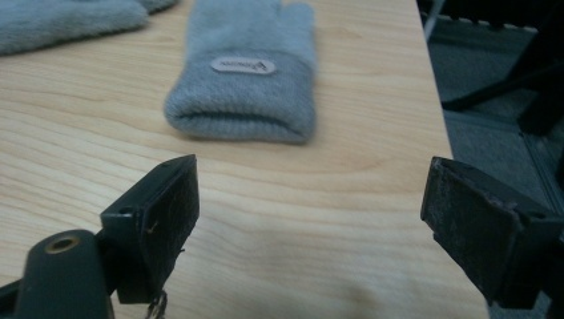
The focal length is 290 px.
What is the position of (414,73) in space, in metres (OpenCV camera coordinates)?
(0.110, -0.072, 0.238)

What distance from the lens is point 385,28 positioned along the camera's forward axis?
29.5cm

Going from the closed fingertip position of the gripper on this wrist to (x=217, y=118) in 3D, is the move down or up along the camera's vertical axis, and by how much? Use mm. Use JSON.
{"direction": "up", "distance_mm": 31}

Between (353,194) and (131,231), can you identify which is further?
(353,194)

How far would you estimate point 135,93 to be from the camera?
20.0 centimetres

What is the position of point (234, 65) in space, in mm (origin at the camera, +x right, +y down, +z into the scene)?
(-27, -56, 169)

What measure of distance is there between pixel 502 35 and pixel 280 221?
234.3cm

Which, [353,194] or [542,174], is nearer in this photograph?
[353,194]

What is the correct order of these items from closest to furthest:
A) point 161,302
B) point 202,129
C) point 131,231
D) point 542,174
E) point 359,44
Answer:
point 131,231 → point 161,302 → point 202,129 → point 359,44 → point 542,174

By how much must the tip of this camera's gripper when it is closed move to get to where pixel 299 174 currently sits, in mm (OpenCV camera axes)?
(2, 0, 47)

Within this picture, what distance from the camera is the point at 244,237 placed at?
13.3cm

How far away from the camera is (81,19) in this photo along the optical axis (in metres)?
0.233

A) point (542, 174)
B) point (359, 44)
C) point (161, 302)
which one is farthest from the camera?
point (542, 174)

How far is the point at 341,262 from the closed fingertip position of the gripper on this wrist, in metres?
0.043

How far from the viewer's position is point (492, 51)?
1.654 meters

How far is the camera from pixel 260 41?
0.634ft

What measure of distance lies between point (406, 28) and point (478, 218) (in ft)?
0.932

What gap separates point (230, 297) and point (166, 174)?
0.205 ft

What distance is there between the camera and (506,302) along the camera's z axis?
65 mm

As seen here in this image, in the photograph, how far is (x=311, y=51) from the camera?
204mm

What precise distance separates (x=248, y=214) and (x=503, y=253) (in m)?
0.101

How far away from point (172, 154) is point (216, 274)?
0.247 ft

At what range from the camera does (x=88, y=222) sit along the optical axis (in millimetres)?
133

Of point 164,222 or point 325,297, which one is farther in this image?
point 325,297

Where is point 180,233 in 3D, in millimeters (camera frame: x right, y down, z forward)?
(-29, 21, 83)

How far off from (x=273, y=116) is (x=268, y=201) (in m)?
0.046

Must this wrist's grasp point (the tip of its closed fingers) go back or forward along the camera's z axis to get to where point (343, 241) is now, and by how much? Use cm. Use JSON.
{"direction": "forward", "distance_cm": 2.2}
